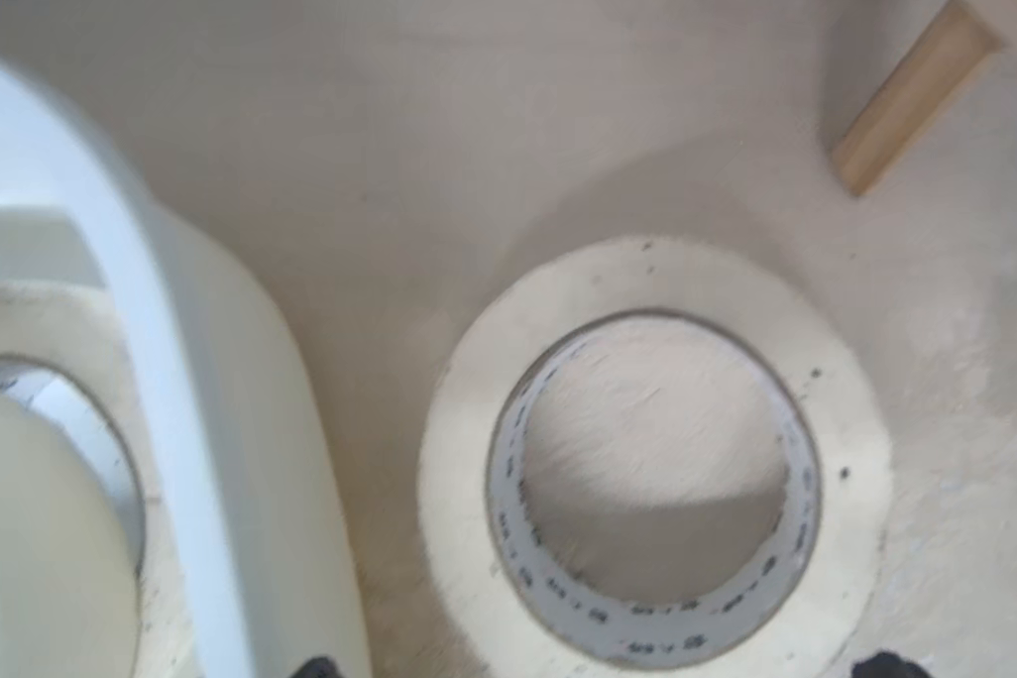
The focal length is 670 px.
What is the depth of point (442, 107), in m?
0.206
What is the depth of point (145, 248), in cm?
11.5
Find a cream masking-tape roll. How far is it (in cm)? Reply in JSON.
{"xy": [29, 333], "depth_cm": 17.1}
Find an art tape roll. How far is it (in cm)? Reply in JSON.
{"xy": [636, 671], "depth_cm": 16.2}
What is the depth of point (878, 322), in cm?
19.5
